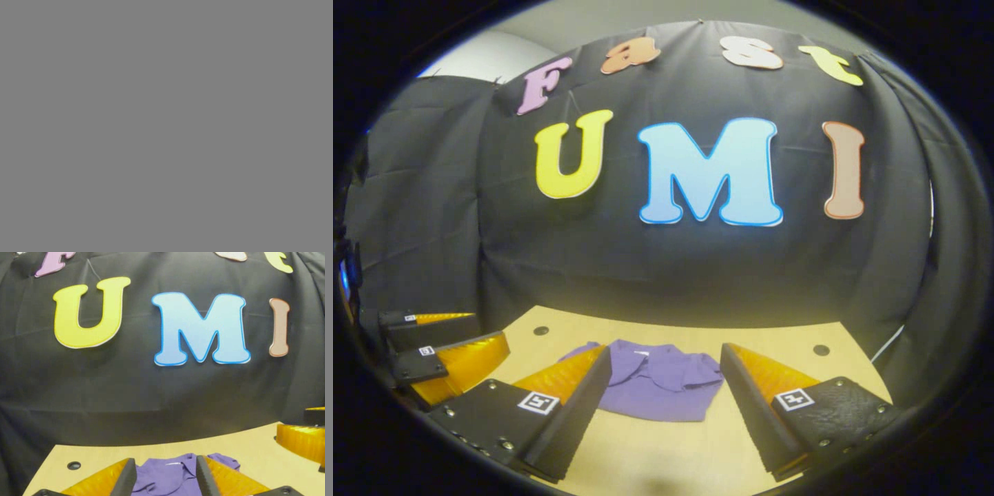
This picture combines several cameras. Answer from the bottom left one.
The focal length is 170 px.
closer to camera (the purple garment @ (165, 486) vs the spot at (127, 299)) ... the purple garment @ (165, 486)
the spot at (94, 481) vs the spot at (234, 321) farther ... the spot at (234, 321)
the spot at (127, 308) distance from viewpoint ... 636 millimeters
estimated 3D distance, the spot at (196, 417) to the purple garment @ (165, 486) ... 381 millimeters
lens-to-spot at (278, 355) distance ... 694 millimeters
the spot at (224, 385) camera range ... 695 millimeters
